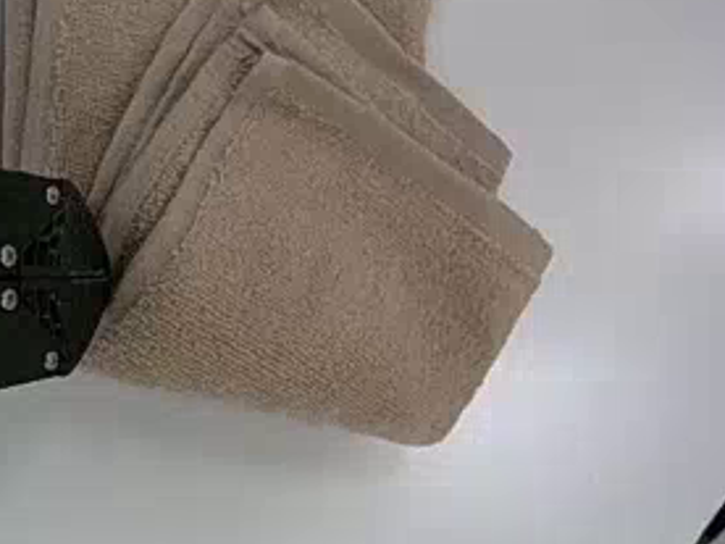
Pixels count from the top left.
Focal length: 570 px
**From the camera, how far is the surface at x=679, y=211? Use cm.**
40.3 centimetres

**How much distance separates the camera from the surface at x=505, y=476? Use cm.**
32.0 centimetres

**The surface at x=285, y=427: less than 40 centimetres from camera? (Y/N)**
Y

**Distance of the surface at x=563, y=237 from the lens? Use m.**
0.345 metres

